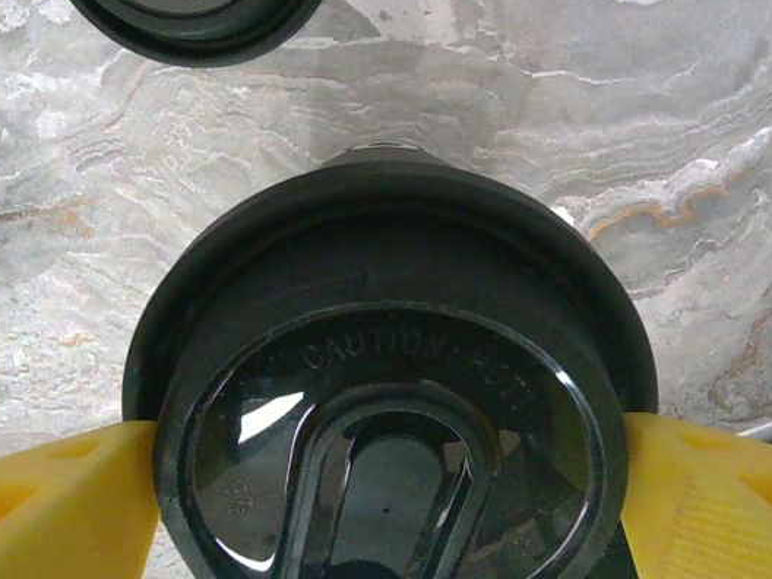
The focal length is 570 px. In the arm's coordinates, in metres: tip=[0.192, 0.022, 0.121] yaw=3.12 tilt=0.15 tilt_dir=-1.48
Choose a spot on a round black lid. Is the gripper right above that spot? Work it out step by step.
Round black lid: at (388, 389)
Spot straight below the gripper: (388, 444)
Gap right in the picture: about 0.001 m
Gap up in the picture: about 0.019 m
Picture right, in the arm's axes = (cos(yaw), sin(yaw)) = (cos(3.12), sin(3.12)) = (-1.000, 0.022)
Picture up, in the arm's axes = (-sin(yaw), cos(yaw)) = (-0.022, -1.000)
Move = gap right * picture right + gap up * picture up = 0.001 * (-1.000, 0.022) + 0.019 * (-0.022, -1.000) = (-0.001, -0.019) m
Target = tip + move = (0.192, 0.022) + (-0.001, -0.019) = (0.191, 0.003) m
Length of the move = sqrt((-0.001)^2 + (-0.019)^2) = 0.019 m
Lined up (within 0.02 m)? 0.019 < 0.02, so yes
